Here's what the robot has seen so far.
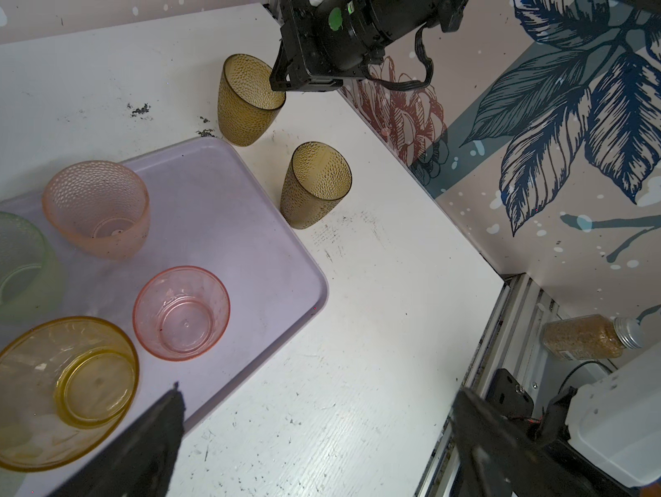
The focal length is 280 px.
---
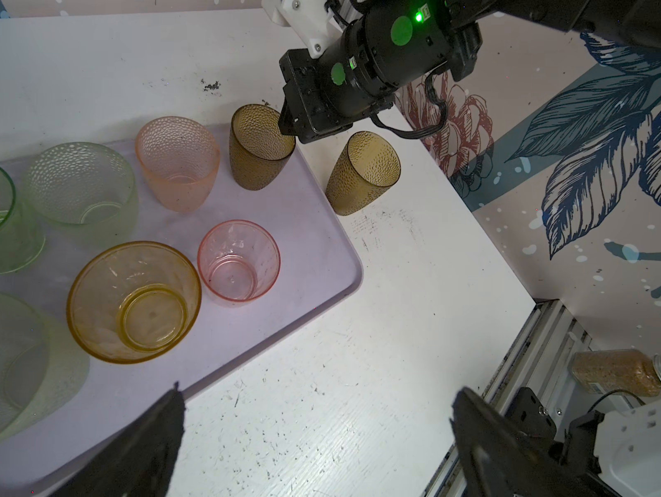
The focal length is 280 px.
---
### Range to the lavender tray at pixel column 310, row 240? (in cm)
37.7

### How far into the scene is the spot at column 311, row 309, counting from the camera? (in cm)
34.6

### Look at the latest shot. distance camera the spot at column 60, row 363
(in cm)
16.4

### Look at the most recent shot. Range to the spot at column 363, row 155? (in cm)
38.9

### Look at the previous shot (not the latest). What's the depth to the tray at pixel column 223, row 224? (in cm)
34.9

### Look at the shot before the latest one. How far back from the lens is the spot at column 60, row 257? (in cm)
26.7

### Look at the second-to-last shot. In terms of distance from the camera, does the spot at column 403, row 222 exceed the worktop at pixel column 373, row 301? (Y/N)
Y.

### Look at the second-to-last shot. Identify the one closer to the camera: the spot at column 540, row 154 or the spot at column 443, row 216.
spot at column 540, row 154

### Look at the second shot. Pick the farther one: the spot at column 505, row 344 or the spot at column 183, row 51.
spot at column 505, row 344

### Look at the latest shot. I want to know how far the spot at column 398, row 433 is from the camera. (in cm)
34.3

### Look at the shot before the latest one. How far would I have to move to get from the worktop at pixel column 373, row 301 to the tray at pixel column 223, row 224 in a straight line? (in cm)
22.8

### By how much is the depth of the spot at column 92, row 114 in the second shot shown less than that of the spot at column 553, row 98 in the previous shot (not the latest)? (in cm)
8.5

